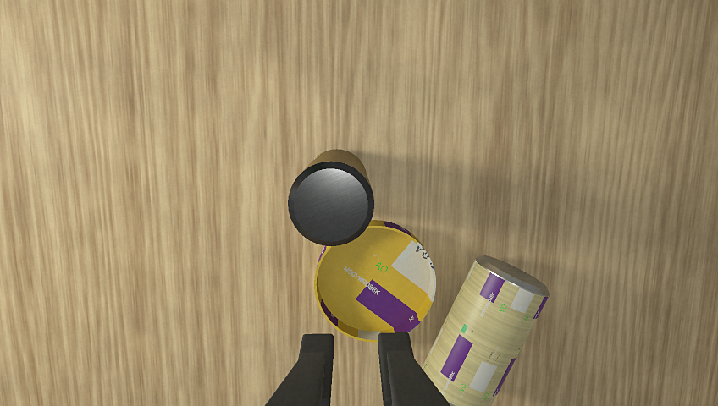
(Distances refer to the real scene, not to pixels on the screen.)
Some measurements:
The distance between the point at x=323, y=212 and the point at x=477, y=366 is 20 cm.
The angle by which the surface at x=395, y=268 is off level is 0°.
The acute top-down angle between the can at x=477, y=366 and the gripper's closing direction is 66°.
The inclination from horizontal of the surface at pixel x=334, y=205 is 0°.
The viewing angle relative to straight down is 10°.
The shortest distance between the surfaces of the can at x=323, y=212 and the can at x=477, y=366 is 11 cm.
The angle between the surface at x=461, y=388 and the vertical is 73°.
